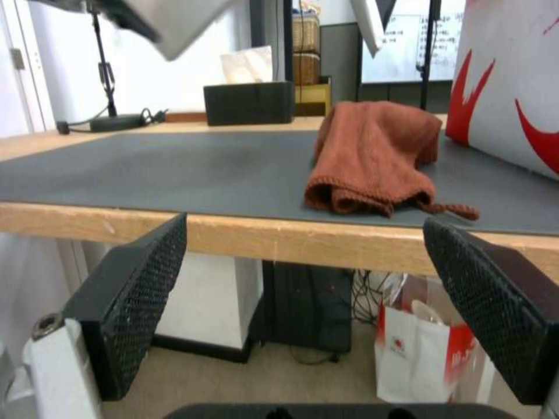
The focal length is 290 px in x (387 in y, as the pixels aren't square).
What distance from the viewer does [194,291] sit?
3.692ft

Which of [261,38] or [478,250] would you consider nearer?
[478,250]

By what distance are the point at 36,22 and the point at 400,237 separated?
1.264 metres

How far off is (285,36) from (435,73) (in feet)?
5.065

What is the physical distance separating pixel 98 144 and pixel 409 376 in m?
1.030

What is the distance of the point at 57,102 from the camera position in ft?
3.400

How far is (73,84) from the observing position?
3.487ft

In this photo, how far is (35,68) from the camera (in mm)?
897

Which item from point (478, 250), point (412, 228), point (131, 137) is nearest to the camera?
point (478, 250)

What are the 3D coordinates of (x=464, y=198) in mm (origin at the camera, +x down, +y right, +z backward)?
(-8, 158, -243)

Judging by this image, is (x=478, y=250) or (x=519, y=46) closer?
(x=478, y=250)

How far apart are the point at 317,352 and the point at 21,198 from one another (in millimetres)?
1064

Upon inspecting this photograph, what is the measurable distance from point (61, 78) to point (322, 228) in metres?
1.235

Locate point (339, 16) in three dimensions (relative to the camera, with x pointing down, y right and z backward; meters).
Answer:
(-1.334, 0.542, -2.581)

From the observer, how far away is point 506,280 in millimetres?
78

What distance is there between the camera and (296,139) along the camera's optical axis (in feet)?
1.681

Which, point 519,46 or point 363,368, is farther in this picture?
point 363,368

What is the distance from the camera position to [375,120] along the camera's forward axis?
0.274 m

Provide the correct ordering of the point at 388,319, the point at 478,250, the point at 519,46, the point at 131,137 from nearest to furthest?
1. the point at 478,250
2. the point at 519,46
3. the point at 131,137
4. the point at 388,319

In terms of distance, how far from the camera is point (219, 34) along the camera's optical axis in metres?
0.896

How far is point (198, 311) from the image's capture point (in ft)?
3.759

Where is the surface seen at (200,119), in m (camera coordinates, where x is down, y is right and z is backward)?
(-0.208, -0.243, -0.854)

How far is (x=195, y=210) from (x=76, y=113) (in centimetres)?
114.5
